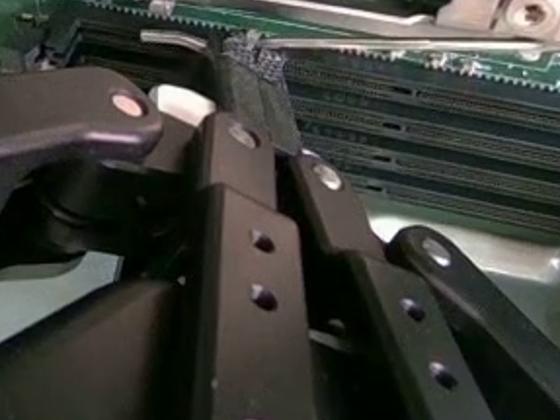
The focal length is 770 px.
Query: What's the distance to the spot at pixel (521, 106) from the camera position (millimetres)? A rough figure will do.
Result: About 155 millimeters
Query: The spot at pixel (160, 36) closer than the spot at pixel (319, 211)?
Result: No
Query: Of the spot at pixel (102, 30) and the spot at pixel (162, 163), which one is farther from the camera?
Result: The spot at pixel (102, 30)
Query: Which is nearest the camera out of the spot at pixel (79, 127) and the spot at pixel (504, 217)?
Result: The spot at pixel (79, 127)
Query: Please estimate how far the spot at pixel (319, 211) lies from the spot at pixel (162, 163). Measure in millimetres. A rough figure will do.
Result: About 24 millimeters
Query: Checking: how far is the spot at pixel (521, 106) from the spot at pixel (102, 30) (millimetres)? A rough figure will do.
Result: About 86 millimeters
